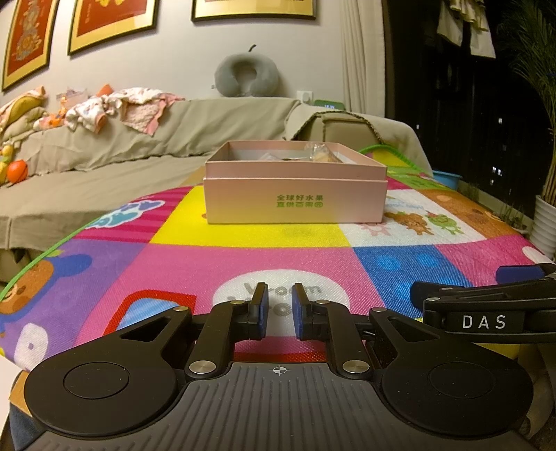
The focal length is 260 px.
Input: What is the direct line distance between the colourful play mat at (243, 256) and the pink open box at (295, 194)? Measure in metres.
Output: 0.095
Input: Distance of the pink open box at (295, 194) from the lens? Measure in metres.
Output: 0.278
Input: Can you tell how far the beige-covered sofa at (104, 152) is from the camera? Measure in metres.
Output: 1.134
Input: the camera and the colourful play mat at (243, 256) less than 0.09 metres apart? Yes or no?
Output: No.
Input: Estimate the camera's range to the surface at (317, 237). Measure in metres.
Output: 0.265
Input: The surface at (318, 139) is how far from the camera? Measure in metres.
Output: 0.646
Input: Say the depth of the surface at (157, 120). Measure in metres.
Output: 1.111
